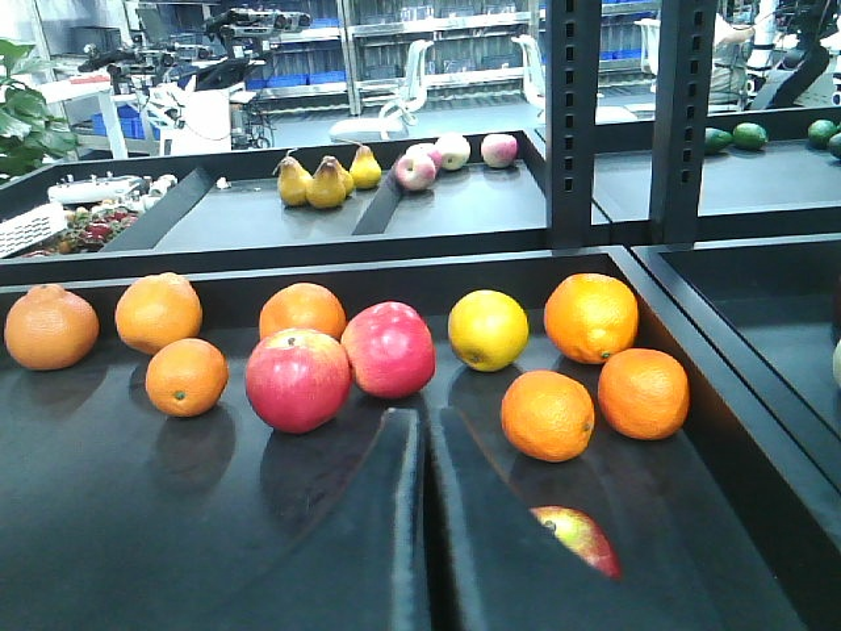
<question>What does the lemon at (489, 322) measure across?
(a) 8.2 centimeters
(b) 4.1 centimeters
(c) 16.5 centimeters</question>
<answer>a</answer>
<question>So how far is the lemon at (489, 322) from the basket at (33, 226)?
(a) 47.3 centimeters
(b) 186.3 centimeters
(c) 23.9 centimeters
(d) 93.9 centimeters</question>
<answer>d</answer>
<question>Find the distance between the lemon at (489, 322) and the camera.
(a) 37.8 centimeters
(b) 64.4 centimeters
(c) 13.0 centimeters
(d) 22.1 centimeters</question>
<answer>b</answer>
